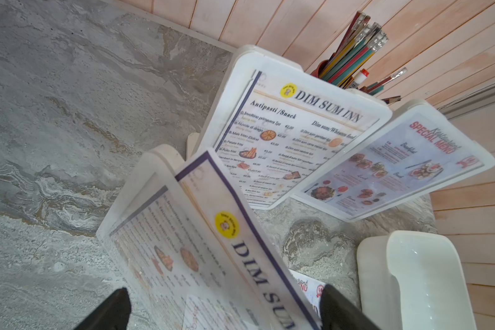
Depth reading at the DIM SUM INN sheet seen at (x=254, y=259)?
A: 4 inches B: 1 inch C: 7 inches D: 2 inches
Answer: A: 4 inches
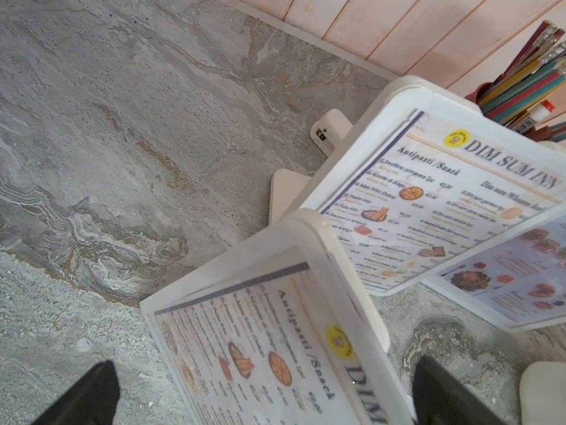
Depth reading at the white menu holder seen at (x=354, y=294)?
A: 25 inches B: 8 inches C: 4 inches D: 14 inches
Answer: C: 4 inches
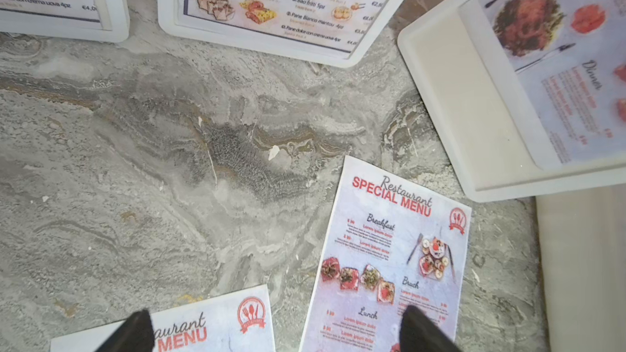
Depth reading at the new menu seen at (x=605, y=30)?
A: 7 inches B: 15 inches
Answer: A: 7 inches
